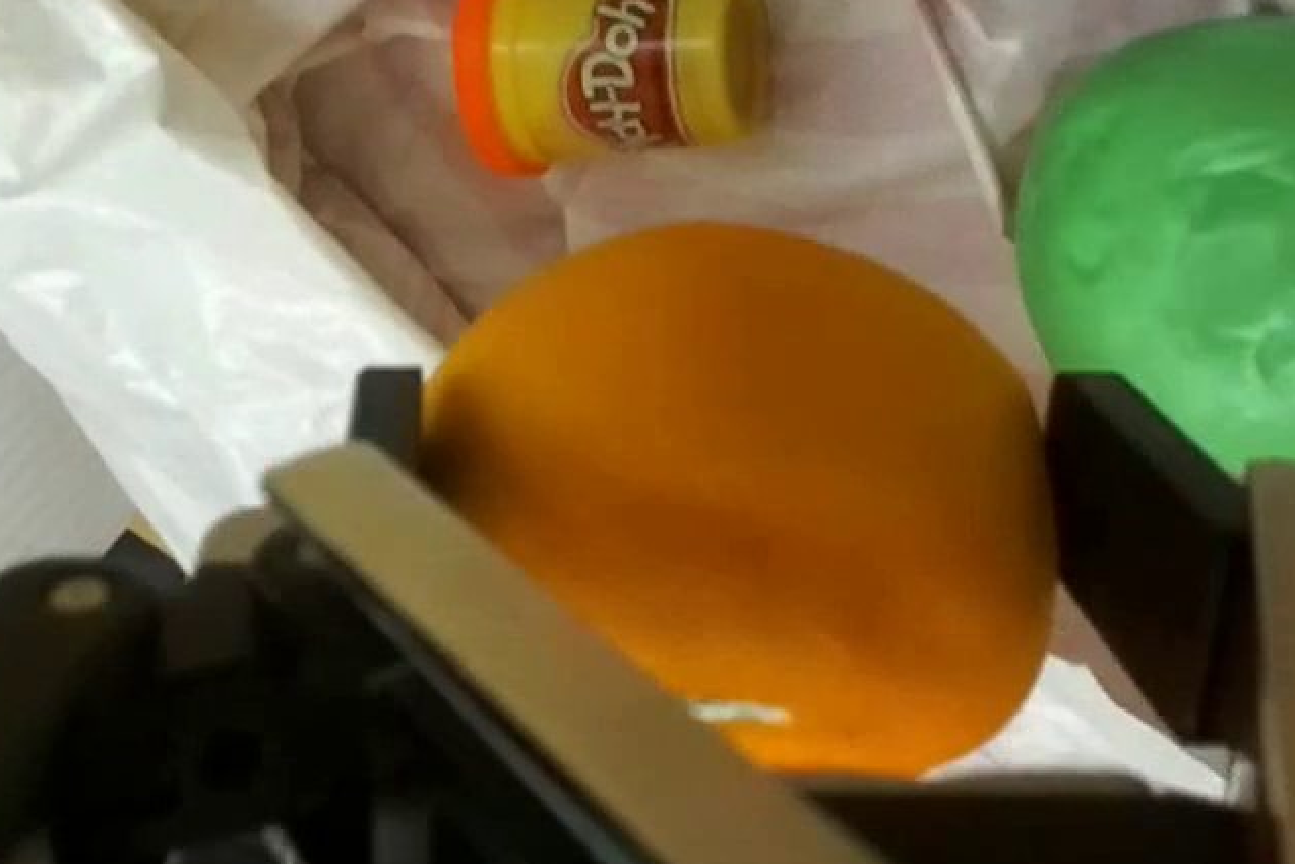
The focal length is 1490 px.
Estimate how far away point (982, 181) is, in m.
0.281
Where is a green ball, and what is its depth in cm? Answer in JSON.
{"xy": [1293, 247], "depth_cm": 21.0}
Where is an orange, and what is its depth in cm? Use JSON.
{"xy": [757, 513], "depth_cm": 13.3}
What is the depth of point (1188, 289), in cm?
21.8
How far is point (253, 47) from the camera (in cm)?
33.4
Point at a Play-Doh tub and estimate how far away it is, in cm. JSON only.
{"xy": [619, 59], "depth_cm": 29.5}
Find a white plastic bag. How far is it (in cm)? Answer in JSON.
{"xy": [72, 104], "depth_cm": 24.3}
